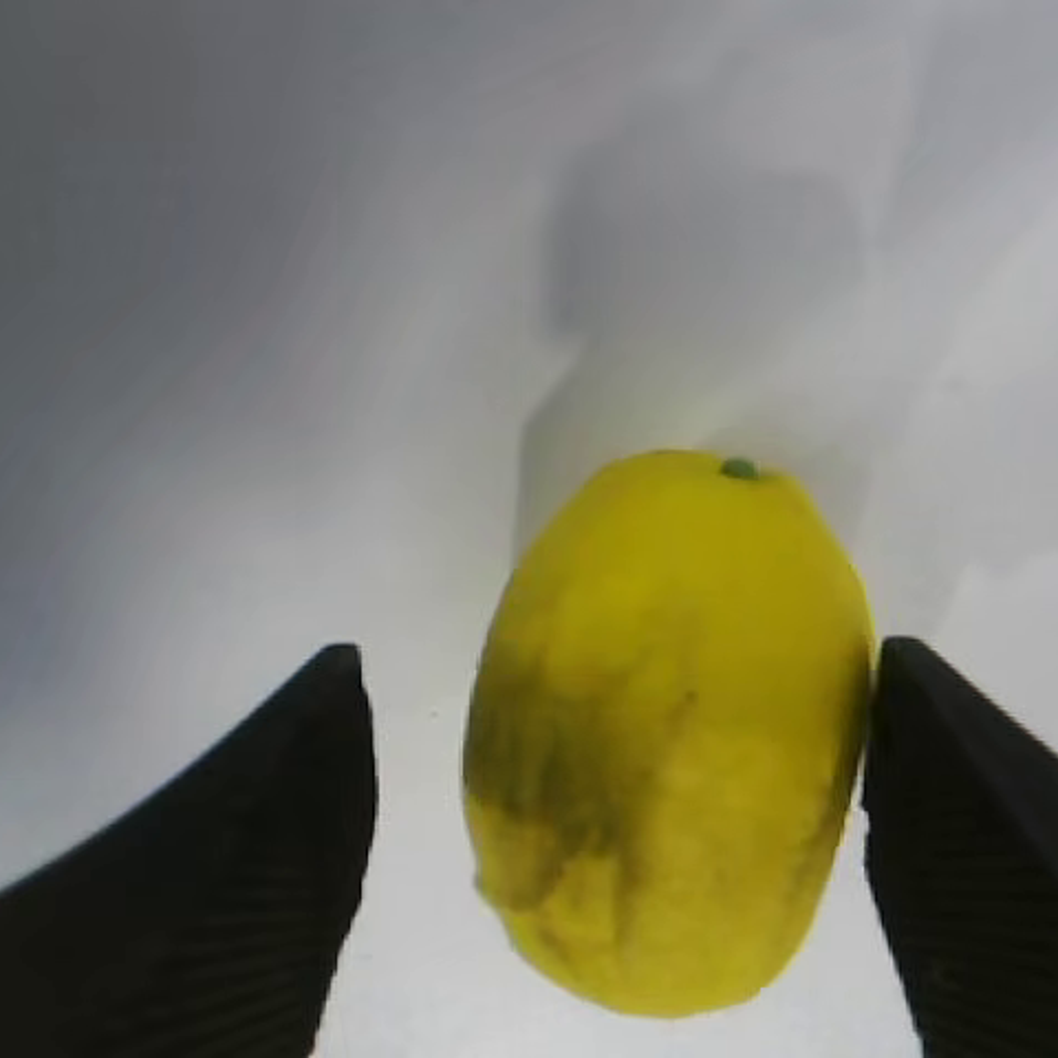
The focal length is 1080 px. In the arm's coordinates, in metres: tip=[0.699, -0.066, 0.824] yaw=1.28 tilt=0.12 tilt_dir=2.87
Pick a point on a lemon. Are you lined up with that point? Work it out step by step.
Lemon: pixel (664, 726)
Where the gripper would land: (614, 717)
Offset right in the image ≈ 0.005 m
Offset up in the image ≈ 0.008 m
Image right, in the arm's axes = (cos(yaw), sin(yaw)) = (cos(1.28), sin(1.28)) = (0.287, 0.958)
Image up, in the arm's axes = (-sin(yaw), cos(yaw)) = (-0.958, 0.287)
Move = offset right × image right + offset up × image up = 0.005 × (0.287, 0.958) + 0.008 × (-0.958, 0.287) = (-0.006, 0.007) m
New position = tip + move = (0.699, -0.066) + (-0.006, 0.007) = (0.693, -0.059) m
Distance to move = √((-0.006)² + 0.007²) = 0.009 m
Lined up (within 0.02 m)? 0.009 < 0.02, so yes
